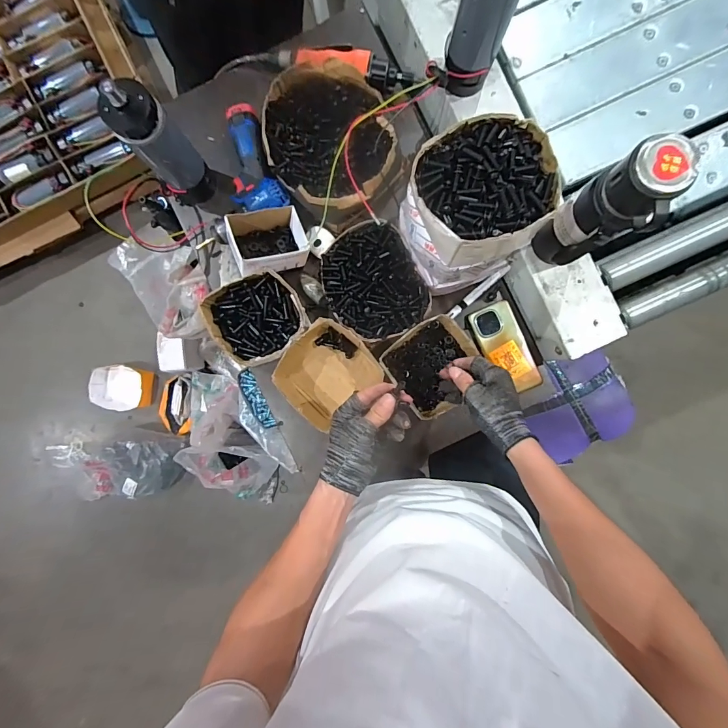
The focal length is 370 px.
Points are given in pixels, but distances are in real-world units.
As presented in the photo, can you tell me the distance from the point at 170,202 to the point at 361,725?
0.79m

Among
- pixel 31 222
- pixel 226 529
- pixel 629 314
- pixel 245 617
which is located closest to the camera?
pixel 245 617

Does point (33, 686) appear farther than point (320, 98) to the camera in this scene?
Yes

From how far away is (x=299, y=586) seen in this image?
0.40 metres

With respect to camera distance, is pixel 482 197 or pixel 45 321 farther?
pixel 45 321

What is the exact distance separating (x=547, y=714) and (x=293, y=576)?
25.5cm

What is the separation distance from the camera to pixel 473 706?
0.25 meters

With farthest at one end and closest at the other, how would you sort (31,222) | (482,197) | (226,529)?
(226,529)
(31,222)
(482,197)

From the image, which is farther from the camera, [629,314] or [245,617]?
[629,314]

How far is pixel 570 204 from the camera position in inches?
18.98

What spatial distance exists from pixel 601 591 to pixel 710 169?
0.68 m

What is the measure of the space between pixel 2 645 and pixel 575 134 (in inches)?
88.99

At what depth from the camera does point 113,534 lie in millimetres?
1447

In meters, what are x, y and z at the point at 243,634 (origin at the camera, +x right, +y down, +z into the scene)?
(-0.119, 0.268, 0.366)

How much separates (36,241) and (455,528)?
1.62 metres

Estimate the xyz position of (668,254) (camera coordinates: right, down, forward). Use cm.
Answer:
(49.4, -17.8, 59.8)

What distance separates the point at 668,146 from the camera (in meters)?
0.36

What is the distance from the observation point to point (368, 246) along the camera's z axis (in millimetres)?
598

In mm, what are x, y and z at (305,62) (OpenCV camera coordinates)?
(-98, -506, 619)

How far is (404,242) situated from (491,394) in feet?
0.95

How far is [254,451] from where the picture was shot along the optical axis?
117.4 cm

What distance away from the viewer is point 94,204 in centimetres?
115.8

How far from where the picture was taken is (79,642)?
137.6 cm
